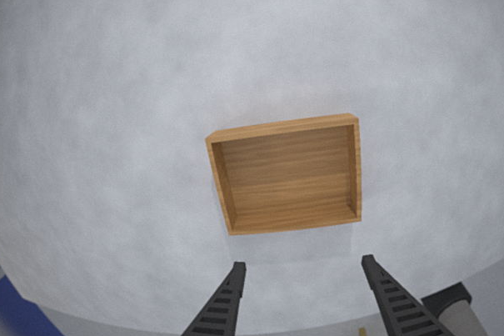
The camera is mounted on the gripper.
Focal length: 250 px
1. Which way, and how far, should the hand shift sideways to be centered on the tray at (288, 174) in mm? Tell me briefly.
Roughly 5 millimetres left for the tray.
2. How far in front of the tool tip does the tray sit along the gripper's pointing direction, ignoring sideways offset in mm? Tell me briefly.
Around 137 millimetres to go.
